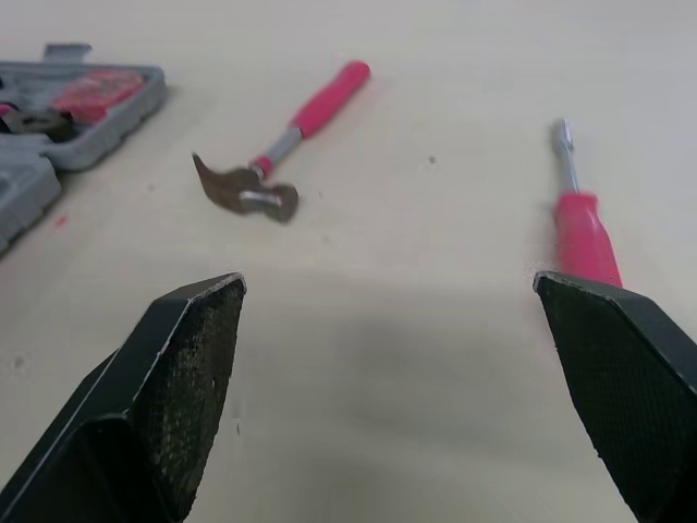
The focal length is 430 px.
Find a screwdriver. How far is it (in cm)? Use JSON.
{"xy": [586, 256], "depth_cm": 17.8}
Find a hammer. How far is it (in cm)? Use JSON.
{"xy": [235, 190], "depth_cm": 23.0}
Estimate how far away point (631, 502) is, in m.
0.067
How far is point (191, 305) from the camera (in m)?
0.073
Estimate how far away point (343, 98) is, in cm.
30.2
